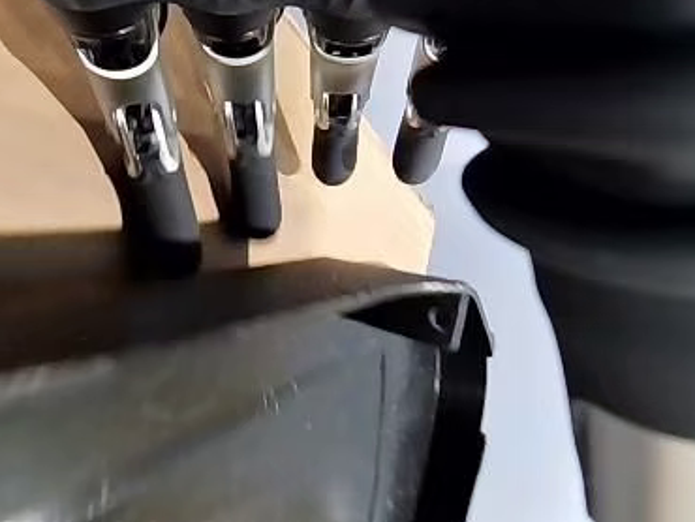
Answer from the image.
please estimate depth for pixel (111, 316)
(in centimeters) Around 11.5 cm.
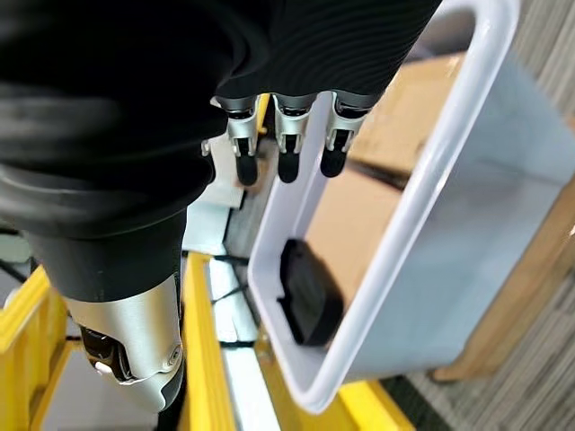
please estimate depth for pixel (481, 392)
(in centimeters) Around 56.4 cm.
